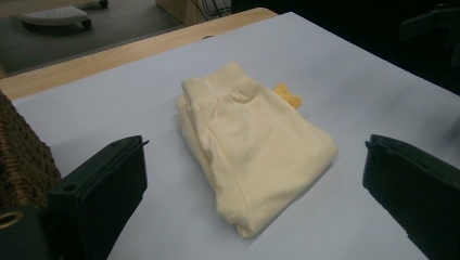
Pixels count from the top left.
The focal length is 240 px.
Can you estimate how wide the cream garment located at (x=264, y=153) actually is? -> ~18.7 centimeters
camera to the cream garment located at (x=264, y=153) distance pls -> ~28.2 centimeters
